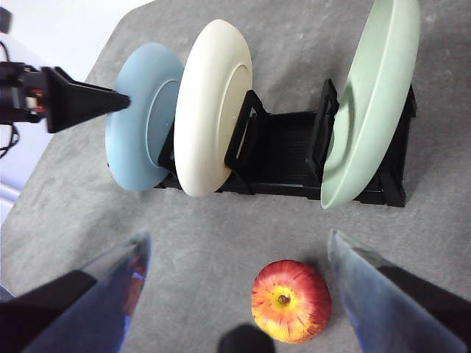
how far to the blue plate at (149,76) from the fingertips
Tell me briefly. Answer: It measures 32.9 cm.
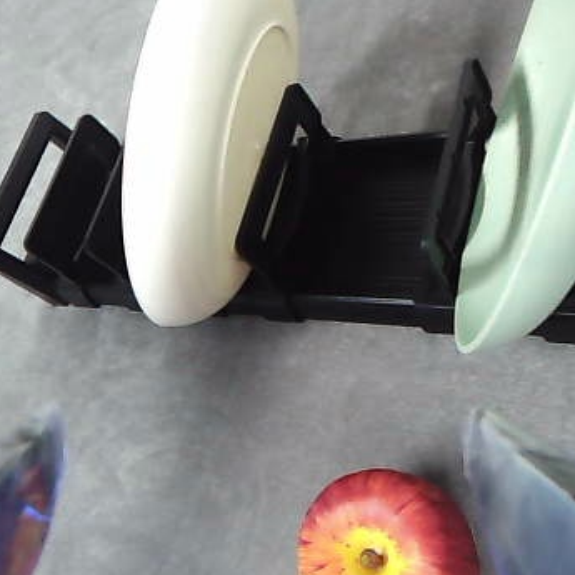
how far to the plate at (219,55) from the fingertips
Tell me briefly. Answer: It measures 21.0 cm.
